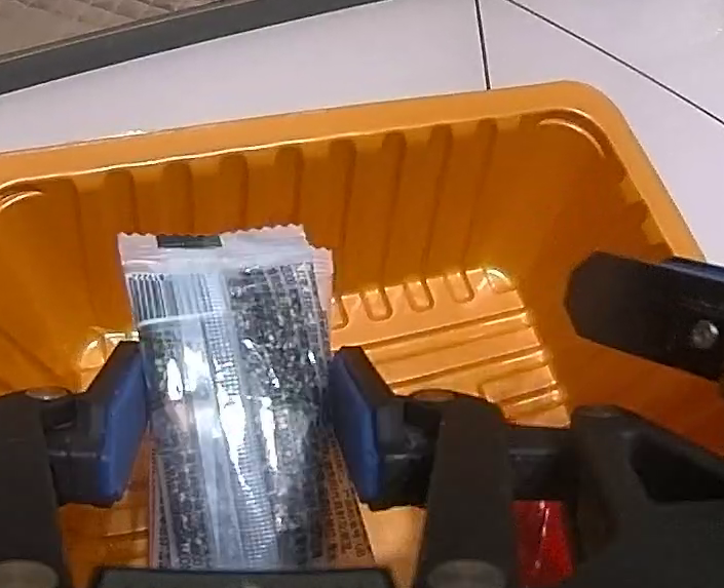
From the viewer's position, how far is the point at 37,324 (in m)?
0.207

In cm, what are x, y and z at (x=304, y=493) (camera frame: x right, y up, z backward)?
(-1.0, -3.9, -14.8)

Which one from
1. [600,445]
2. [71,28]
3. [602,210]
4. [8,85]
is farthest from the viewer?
[71,28]

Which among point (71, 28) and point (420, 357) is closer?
point (420, 357)

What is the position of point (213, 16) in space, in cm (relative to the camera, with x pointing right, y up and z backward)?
(-6.5, 12.4, -32.2)

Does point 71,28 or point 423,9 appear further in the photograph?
point 71,28

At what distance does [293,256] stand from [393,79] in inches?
7.34

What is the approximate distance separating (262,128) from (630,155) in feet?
0.390

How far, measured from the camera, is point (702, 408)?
21.2cm

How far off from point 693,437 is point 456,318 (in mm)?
95

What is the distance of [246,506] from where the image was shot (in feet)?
0.472

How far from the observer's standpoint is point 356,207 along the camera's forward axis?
240mm

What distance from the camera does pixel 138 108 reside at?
29.5cm

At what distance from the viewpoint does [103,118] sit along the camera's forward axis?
28.9 cm

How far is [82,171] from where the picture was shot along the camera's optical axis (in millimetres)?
196

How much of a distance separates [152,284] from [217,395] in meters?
0.026

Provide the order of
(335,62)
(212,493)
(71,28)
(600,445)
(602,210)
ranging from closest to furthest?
(600,445) → (212,493) → (602,210) → (335,62) → (71,28)

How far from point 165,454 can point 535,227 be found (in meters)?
0.168

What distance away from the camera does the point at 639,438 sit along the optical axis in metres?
0.095

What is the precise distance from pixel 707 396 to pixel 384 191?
119 mm

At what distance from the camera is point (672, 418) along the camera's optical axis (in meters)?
0.224

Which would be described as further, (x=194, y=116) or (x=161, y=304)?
(x=194, y=116)

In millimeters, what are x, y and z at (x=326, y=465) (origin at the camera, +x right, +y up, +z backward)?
(-6, -34, -150)
